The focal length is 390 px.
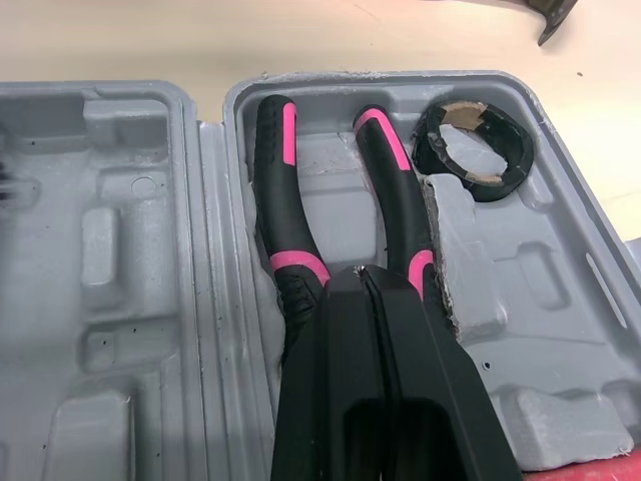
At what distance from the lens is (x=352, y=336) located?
0.215 ft

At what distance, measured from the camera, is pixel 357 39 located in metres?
0.196

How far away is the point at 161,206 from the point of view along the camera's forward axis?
12.4 cm

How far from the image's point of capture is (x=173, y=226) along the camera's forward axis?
0.111 m

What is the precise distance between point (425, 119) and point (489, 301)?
7.5 cm

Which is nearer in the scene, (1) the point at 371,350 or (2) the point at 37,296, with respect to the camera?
(1) the point at 371,350

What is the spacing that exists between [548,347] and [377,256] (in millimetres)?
60

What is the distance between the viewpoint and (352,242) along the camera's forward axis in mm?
131

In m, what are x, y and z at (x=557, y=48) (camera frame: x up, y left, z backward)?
(0.109, -0.134, -0.221)

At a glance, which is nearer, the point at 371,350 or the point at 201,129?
the point at 371,350

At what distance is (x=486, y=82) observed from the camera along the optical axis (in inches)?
6.21

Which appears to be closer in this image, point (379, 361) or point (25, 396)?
point (379, 361)

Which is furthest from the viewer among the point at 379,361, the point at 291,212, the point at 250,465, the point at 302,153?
the point at 302,153

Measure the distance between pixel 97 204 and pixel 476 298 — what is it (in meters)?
0.121

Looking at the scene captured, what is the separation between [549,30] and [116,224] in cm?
24.5

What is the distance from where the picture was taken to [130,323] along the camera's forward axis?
0.106 metres

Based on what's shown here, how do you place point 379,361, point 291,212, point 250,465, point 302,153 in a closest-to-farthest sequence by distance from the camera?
point 379,361
point 250,465
point 291,212
point 302,153

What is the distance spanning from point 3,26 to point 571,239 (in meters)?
0.243

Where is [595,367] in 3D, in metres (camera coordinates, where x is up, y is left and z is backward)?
(-0.040, -0.084, -0.119)

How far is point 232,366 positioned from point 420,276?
5.8cm

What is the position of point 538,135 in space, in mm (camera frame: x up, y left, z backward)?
(41, -85, -153)

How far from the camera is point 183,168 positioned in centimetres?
11.9

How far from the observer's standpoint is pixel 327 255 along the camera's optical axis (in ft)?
0.418
